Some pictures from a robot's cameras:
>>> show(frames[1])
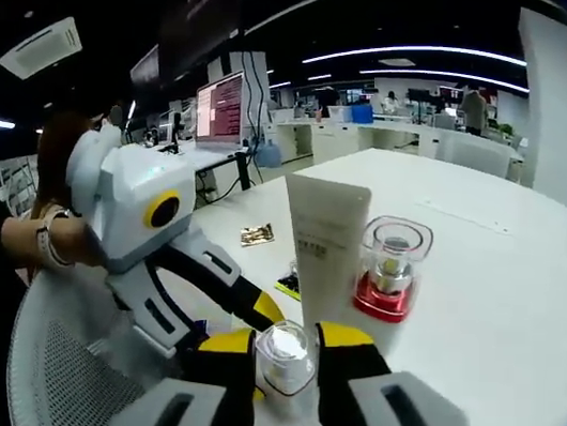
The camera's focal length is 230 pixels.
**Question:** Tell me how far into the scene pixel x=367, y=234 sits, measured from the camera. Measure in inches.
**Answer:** I'd say 4.5 in.

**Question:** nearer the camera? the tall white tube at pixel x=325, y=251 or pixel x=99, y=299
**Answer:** Closer: the tall white tube at pixel x=325, y=251

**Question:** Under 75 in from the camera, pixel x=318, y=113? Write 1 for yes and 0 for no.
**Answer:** 0

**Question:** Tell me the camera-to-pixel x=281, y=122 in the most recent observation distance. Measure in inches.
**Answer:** That's 138.3 in.

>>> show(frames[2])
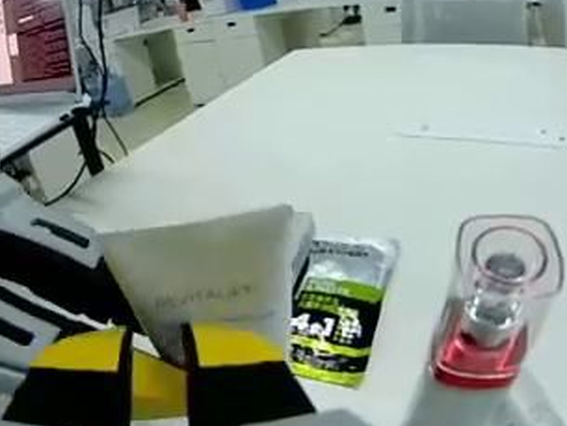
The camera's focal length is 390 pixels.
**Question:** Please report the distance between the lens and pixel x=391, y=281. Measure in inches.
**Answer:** Close to 12.9 in.

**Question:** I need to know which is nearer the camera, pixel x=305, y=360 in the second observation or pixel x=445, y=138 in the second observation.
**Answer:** Pixel x=305, y=360 in the second observation, it seems.

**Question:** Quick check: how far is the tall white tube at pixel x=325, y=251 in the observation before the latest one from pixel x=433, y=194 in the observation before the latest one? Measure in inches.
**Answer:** Around 22.1 in, point to point.

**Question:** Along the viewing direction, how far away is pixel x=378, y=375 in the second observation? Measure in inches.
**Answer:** The depth is 10.1 in.

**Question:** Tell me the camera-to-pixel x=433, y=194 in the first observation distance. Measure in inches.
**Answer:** The camera is 20.8 in from pixel x=433, y=194 in the first observation.

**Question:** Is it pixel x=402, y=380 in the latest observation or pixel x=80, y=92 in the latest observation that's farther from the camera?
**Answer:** Probably pixel x=80, y=92 in the latest observation.

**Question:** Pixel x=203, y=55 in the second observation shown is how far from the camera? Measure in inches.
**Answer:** The depth is 110.3 in.

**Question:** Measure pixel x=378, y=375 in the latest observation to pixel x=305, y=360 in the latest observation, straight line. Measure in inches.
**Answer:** I get 2.2 in.

